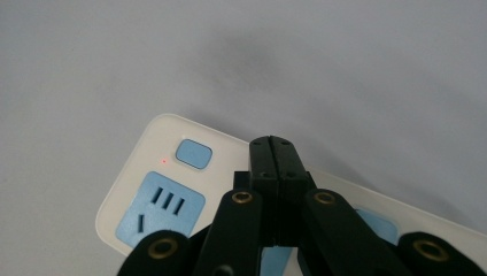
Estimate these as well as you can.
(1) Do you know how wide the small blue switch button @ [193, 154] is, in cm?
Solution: Maybe 1.2 centimetres.
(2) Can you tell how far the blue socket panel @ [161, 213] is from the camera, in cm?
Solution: The camera is 11.5 centimetres from the blue socket panel @ [161, 213].
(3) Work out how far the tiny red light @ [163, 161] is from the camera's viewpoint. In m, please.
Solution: The camera is 0.123 metres from the tiny red light @ [163, 161].
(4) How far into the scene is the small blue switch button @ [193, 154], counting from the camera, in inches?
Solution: It's about 4.8 inches away.
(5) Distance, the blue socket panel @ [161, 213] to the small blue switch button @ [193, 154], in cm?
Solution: Straight line: 3.1 centimetres.
